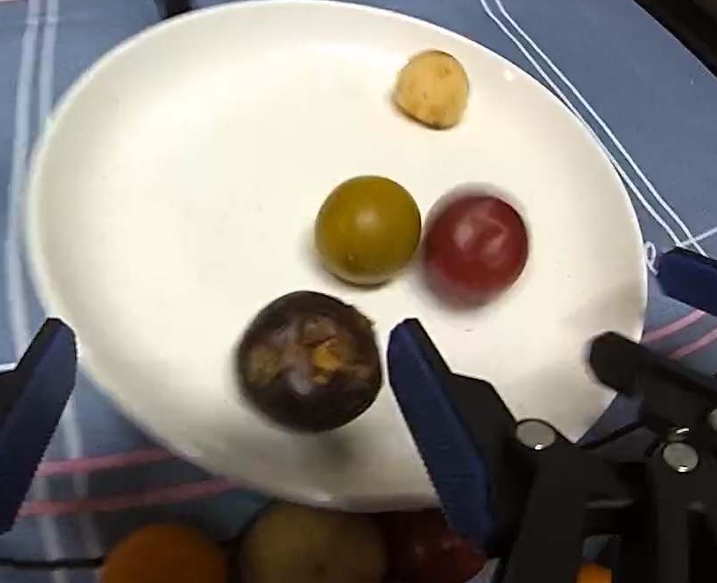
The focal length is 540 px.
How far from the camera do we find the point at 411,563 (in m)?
0.146

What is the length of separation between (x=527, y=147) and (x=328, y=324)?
16.3 cm

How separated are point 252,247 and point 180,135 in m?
0.068

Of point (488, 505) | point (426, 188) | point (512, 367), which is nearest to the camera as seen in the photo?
point (488, 505)

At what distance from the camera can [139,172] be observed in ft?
0.688

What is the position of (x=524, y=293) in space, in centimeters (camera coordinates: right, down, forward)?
(7.2, 0.3, 22.6)

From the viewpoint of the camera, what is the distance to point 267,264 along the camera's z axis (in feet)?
0.676

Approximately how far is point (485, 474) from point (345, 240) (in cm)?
11.8

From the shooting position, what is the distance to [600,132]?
297 mm

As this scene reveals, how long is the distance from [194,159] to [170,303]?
74 millimetres

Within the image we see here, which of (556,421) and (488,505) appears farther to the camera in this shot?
(556,421)

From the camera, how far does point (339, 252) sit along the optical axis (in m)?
0.188

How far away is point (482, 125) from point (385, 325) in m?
0.130

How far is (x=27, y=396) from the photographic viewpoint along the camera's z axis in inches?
3.19

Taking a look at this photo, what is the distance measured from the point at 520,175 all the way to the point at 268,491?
7.71 inches

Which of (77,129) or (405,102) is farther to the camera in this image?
(405,102)

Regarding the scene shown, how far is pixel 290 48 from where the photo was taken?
0.864 ft

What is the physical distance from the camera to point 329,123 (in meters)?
0.256

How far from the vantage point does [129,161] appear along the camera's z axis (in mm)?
209

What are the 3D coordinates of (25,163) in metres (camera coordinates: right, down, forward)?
(-0.148, -0.054, 0.204)

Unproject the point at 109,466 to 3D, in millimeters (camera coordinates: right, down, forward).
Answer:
(-75, 60, 155)

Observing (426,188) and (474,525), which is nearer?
(474,525)

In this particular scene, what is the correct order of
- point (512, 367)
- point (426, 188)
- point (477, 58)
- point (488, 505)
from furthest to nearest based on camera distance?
point (477, 58) → point (426, 188) → point (512, 367) → point (488, 505)
